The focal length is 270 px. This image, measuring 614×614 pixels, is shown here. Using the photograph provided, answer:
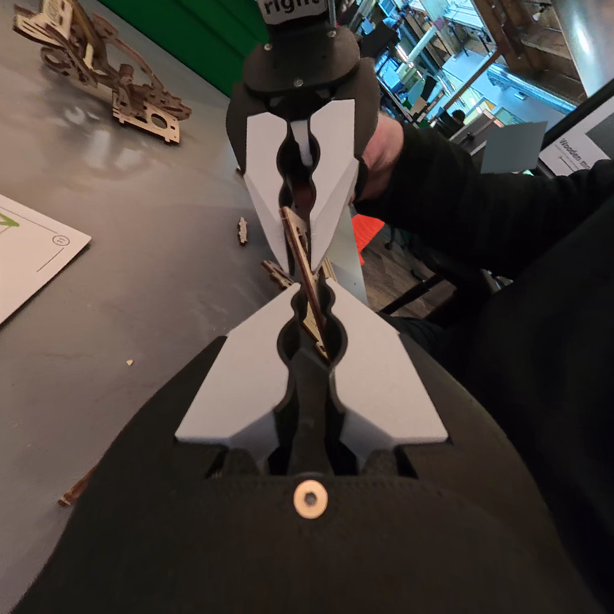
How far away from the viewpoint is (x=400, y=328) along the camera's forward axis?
1.089 feet

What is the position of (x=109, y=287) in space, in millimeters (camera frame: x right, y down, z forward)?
(-105, -10, 147)

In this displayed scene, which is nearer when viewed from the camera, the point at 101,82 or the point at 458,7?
the point at 101,82

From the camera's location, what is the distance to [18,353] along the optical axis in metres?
0.111

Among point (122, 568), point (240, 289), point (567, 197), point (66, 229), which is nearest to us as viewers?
point (122, 568)

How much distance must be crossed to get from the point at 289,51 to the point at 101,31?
0.129 meters

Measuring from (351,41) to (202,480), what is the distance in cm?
22.4

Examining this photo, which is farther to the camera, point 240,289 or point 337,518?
point 240,289

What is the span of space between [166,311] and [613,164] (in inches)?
18.02

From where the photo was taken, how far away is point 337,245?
345 millimetres

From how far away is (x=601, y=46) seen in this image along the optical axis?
310.2 centimetres

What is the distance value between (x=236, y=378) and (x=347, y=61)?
0.185m

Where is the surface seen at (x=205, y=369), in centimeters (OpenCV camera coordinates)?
(-3.0, 1.9, 8.2)

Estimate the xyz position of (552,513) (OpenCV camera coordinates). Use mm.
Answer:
(157, 132, 170)

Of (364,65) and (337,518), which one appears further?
(364,65)

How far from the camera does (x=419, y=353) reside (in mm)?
86

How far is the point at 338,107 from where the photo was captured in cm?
15.5

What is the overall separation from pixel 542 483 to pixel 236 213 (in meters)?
0.309

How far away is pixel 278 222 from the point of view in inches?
5.49

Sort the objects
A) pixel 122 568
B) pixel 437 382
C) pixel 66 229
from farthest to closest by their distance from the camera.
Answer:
pixel 66 229 → pixel 437 382 → pixel 122 568

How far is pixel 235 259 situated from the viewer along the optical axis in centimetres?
21.8

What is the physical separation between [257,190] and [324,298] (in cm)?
7.3

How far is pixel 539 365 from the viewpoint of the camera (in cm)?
21.2
